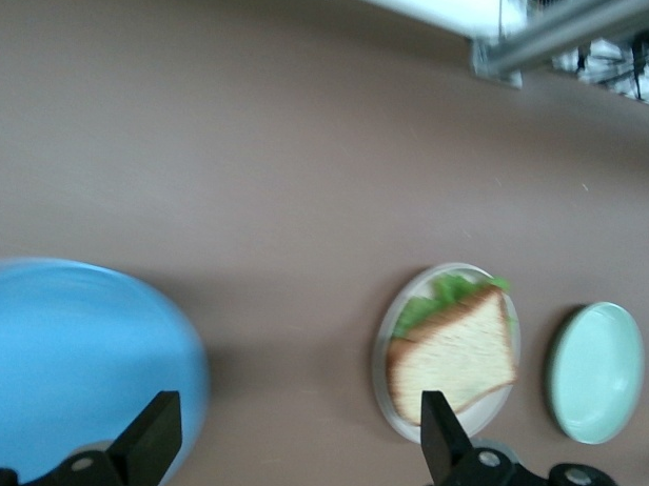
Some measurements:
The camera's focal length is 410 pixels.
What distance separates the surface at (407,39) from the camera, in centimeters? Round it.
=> Depth: 44 centimeters.
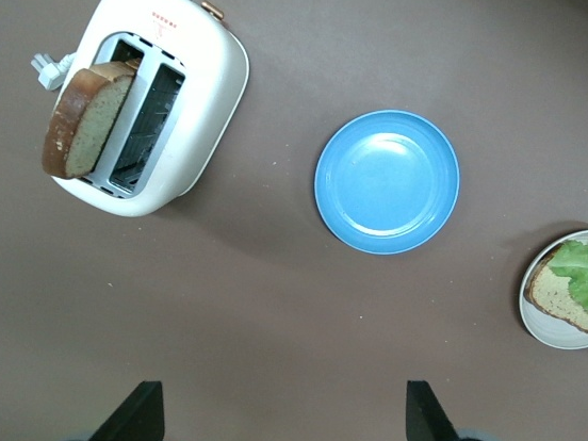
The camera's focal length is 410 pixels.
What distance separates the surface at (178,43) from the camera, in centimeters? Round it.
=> Depth: 38 centimeters.
